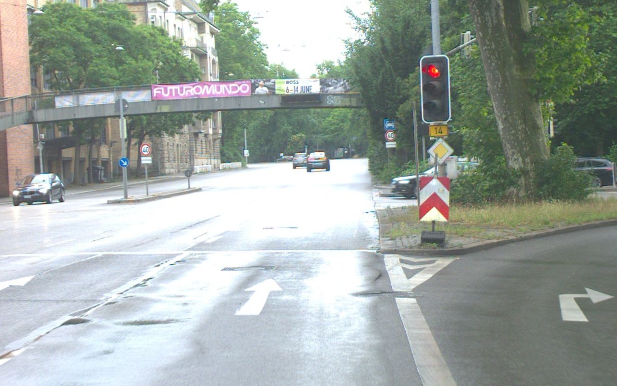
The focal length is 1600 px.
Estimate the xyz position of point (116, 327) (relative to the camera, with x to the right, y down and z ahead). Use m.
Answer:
(-1.83, 1.27, 15.18)

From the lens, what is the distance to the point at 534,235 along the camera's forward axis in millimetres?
30506

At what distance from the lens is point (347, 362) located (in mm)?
12380

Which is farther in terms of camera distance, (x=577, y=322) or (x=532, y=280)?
(x=532, y=280)

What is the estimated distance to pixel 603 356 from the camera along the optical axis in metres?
13.2

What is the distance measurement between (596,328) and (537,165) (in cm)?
2952

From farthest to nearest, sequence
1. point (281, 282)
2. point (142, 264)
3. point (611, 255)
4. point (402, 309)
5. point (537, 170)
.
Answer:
1. point (537, 170)
2. point (611, 255)
3. point (142, 264)
4. point (281, 282)
5. point (402, 309)

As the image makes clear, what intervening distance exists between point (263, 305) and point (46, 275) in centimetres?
558

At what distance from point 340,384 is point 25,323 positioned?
5.51 meters

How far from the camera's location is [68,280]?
69.4ft

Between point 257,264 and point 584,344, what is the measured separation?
10.0 m

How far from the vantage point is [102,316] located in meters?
16.2

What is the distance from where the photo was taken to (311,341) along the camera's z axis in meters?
13.8

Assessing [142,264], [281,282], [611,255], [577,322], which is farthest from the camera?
[611,255]

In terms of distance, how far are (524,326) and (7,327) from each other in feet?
16.4

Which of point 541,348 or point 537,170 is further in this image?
point 537,170

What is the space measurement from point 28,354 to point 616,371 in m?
4.67

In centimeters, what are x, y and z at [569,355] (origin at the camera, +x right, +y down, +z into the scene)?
(217, 134, 1335)

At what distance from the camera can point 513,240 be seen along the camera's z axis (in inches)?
1150

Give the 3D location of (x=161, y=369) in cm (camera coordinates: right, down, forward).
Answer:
(-109, 130, 1188)

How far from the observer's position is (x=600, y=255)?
27.0m

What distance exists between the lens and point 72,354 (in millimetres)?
12982

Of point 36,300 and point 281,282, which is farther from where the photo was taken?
point 281,282
